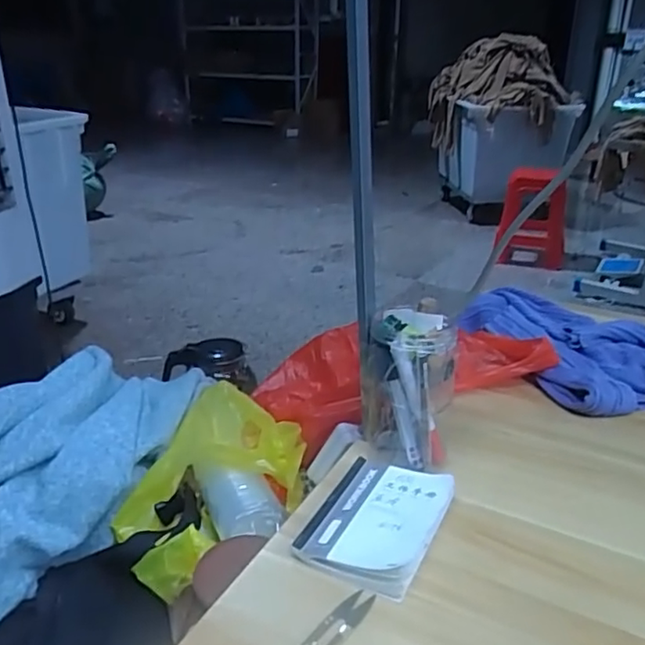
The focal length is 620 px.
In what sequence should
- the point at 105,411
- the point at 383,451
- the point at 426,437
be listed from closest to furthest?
the point at 426,437 < the point at 383,451 < the point at 105,411

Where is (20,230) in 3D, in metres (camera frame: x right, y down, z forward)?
(-0.765, -0.233, 1.571)

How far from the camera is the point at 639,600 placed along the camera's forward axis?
18.66 inches

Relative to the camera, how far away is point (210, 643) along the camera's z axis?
0.445m

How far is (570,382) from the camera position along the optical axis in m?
0.729

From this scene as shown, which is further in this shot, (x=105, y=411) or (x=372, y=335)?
(x=105, y=411)

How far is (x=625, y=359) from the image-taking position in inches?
30.25

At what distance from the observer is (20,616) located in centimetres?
64.1

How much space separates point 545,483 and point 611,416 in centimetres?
15.4

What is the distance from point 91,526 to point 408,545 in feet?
1.195

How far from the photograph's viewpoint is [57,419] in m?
0.708

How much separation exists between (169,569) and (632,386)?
0.558m

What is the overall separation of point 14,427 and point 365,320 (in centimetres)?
41.4

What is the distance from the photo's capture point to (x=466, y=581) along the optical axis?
19.55 inches

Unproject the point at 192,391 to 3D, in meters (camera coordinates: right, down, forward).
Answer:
(-0.171, 0.091, 0.813)

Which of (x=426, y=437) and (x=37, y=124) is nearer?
(x=426, y=437)

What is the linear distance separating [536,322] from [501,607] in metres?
0.454

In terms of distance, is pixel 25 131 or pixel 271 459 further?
pixel 25 131

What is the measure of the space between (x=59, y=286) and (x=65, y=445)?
1.878m

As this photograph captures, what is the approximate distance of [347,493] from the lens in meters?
0.571

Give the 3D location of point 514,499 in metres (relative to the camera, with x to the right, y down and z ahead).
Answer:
(0.181, 0.166, 0.582)

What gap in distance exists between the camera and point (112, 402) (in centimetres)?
76.9

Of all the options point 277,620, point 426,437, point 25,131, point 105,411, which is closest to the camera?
point 277,620
